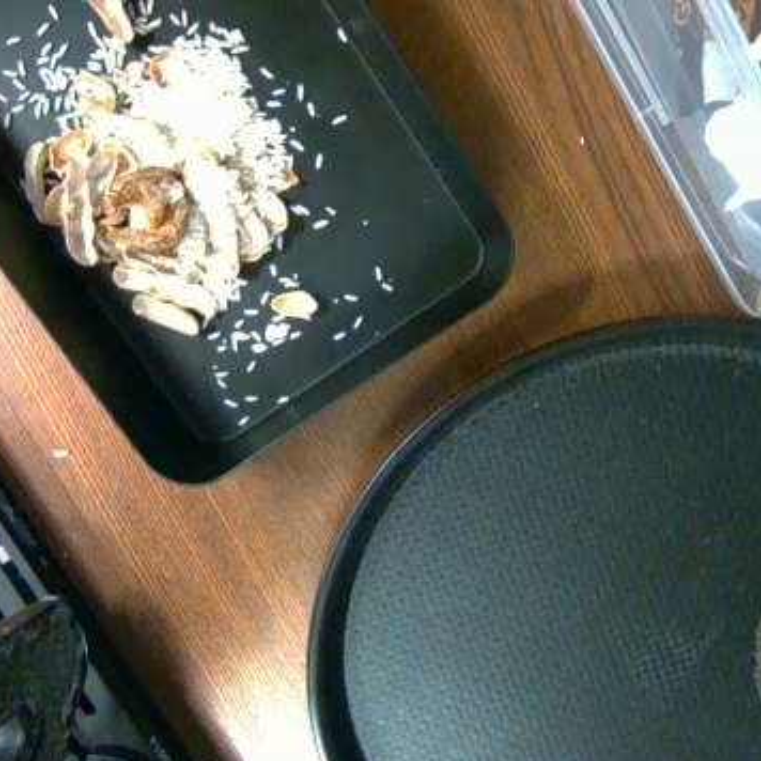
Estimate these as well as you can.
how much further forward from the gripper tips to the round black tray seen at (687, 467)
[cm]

22.0 centimeters

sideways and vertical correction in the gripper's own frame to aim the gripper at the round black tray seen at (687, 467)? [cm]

right: 13.0 centimeters, down: 11.4 centimeters

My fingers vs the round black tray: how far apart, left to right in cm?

right: 13.0 centimeters

